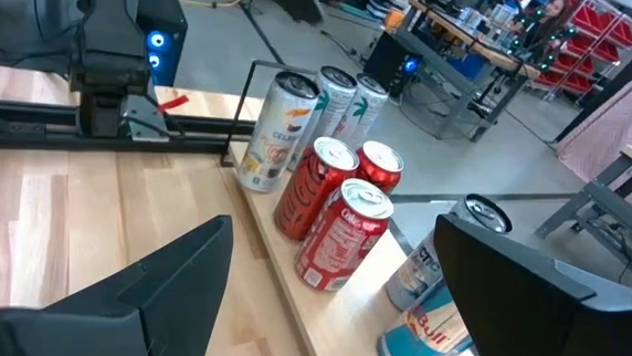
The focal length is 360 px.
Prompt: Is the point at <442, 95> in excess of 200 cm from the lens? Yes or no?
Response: Yes

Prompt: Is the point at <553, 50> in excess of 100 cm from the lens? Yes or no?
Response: Yes

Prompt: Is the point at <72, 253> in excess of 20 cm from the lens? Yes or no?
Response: Yes

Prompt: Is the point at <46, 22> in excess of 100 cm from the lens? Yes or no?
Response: Yes

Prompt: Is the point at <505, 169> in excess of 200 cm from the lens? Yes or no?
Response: Yes

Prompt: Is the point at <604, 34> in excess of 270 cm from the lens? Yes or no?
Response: Yes

